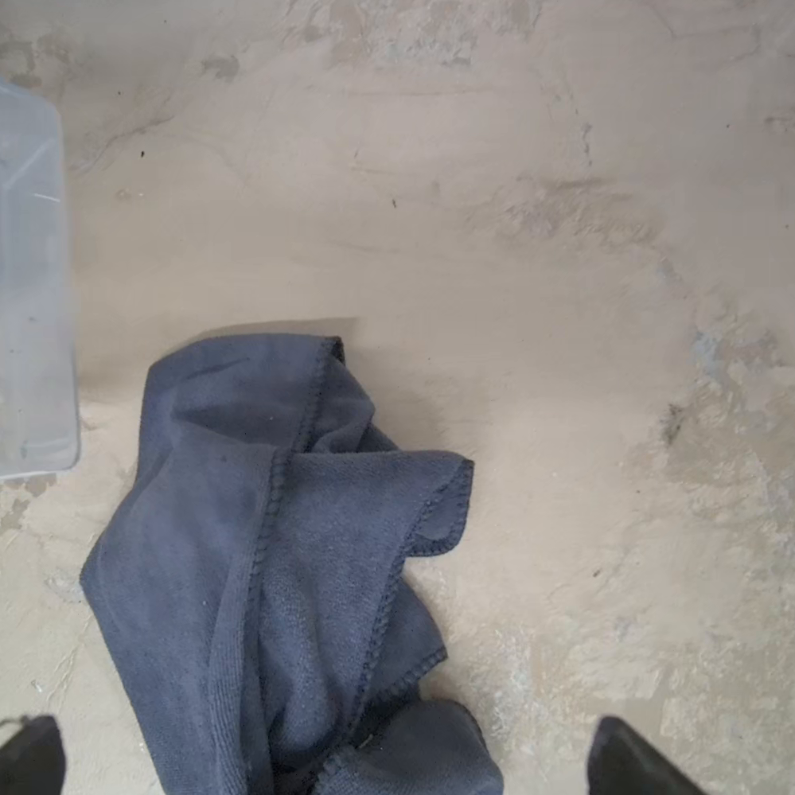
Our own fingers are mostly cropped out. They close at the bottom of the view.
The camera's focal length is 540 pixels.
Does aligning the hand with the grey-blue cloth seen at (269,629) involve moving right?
no
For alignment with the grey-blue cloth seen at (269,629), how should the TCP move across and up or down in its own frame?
1.0 inches left; 2.6 inches down
